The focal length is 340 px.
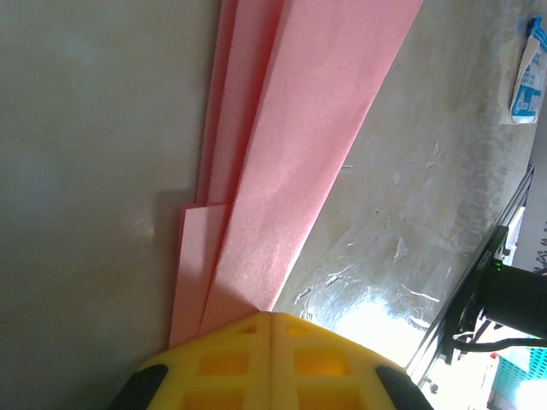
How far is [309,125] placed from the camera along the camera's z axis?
0.084m

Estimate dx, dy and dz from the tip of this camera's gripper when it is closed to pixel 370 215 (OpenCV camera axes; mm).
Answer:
(40, -31, 39)

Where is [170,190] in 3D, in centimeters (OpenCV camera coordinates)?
(-1.9, -0.3, 6.5)

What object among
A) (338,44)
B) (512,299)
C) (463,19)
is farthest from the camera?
(512,299)

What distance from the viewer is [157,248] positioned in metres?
0.066

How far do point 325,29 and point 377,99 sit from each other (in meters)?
0.048

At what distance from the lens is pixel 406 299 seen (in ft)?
0.638

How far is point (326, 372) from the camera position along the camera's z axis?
73mm

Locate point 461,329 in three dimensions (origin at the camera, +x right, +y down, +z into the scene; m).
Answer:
(0.182, 0.114, 0.312)

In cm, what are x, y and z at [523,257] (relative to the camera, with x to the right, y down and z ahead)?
(47.1, 9.2, 61.3)

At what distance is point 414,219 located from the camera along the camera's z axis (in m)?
0.174

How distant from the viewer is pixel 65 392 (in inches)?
2.30

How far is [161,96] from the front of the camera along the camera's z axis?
6.0 centimetres

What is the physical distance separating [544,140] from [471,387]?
16.53 inches

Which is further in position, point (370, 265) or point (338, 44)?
point (370, 265)

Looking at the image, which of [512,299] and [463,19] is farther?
[512,299]

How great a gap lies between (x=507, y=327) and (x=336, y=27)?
0.415 m

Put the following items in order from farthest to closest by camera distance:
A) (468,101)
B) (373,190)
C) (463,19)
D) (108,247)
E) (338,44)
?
1. (468,101)
2. (463,19)
3. (373,190)
4. (338,44)
5. (108,247)

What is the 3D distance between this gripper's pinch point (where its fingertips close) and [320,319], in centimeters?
3.4

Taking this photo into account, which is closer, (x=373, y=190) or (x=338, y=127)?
(x=338, y=127)

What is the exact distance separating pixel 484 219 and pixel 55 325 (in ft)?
1.198

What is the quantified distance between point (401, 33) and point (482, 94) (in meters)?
0.155

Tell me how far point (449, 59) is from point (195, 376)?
174 mm

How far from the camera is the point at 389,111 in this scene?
0.413ft

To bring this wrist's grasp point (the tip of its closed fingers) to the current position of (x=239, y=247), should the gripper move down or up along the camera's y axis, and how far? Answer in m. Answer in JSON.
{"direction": "up", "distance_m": 0.025}

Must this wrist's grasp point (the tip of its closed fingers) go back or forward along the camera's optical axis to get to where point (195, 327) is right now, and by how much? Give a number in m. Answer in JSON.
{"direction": "back", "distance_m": 0.018}

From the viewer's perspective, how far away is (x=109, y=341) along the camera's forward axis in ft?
0.205
